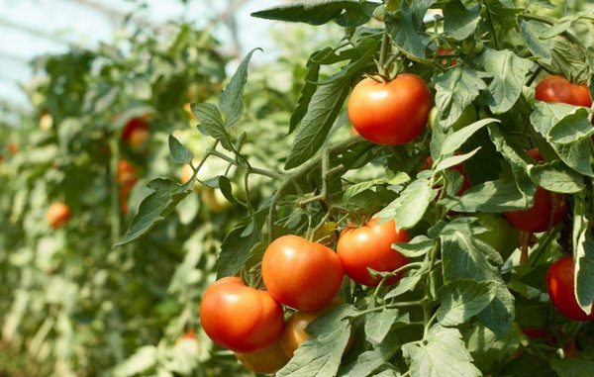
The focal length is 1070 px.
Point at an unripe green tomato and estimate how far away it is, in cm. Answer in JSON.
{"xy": [499, 234], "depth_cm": 94.6}
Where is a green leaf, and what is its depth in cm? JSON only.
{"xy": [317, 122], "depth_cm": 98.0}
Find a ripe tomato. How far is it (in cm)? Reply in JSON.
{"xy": [240, 316], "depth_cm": 93.6}
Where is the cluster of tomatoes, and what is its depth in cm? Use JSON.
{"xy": [295, 290], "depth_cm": 92.1}
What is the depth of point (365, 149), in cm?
104.3
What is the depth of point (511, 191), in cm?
86.8
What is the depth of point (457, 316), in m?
0.838
